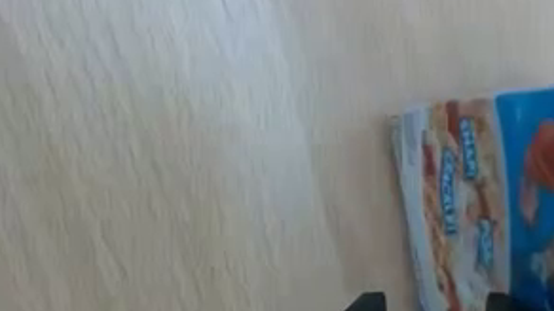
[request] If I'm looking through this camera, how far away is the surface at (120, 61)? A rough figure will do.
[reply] 13 cm
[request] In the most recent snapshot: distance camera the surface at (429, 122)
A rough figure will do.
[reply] 12 cm
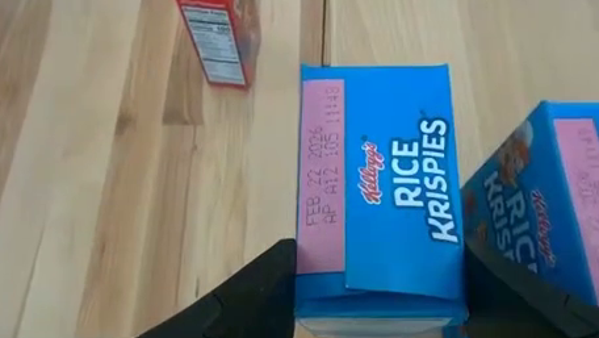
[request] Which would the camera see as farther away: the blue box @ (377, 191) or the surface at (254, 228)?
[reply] The surface at (254, 228)
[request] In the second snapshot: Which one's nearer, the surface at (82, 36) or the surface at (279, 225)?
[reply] The surface at (279, 225)
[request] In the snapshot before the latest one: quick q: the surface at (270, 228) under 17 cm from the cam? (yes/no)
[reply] Yes
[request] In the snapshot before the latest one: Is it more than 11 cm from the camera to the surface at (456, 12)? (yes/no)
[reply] Yes
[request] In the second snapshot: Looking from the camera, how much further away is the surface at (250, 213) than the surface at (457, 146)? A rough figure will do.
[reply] 14 cm
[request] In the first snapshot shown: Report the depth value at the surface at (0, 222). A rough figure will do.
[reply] 13 cm
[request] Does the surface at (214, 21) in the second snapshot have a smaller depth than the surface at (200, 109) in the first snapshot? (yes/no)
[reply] No
